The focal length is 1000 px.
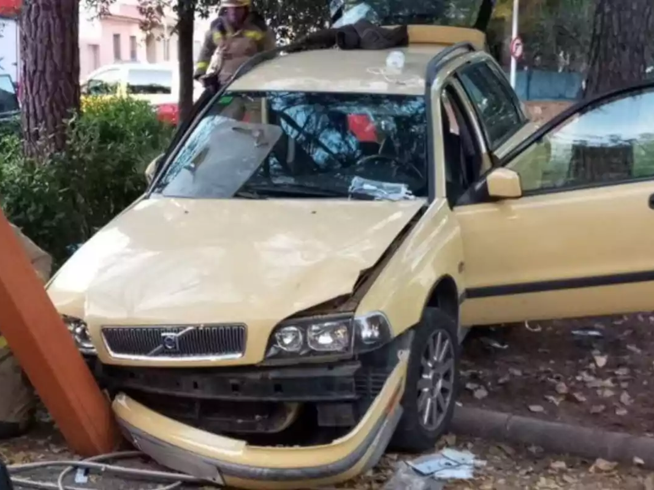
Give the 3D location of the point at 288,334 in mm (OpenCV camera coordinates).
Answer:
(-165, 383, 4248)

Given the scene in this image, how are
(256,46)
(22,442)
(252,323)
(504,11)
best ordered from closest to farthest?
1. (252,323)
2. (22,442)
3. (256,46)
4. (504,11)

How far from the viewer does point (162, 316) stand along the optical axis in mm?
4312

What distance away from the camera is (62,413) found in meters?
4.70

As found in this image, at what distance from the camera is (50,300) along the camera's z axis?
456 centimetres

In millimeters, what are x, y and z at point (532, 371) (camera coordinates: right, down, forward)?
(1266, 781, 6125)

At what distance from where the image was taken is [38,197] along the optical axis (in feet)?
23.3

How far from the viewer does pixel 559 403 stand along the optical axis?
18.5 feet

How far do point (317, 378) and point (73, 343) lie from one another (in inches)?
46.6

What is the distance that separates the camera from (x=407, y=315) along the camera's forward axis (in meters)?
4.53

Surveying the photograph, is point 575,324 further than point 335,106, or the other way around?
point 575,324

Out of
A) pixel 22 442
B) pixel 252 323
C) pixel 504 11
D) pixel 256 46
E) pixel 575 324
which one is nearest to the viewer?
pixel 252 323

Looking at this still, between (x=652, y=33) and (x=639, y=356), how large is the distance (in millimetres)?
3426

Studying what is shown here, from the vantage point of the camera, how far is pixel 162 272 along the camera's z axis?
181 inches

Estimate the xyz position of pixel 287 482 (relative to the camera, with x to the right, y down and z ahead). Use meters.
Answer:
(-0.17, 1.00, 4.19)

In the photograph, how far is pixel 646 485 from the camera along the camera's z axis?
4.63m

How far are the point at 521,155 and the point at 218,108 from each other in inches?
71.8

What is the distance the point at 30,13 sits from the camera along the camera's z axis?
7816 mm

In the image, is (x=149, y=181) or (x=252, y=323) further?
(x=149, y=181)

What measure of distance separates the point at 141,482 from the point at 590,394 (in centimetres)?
266

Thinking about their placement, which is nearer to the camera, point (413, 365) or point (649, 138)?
point (413, 365)

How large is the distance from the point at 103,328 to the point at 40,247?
2.79m

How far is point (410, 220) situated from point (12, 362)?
2157 mm
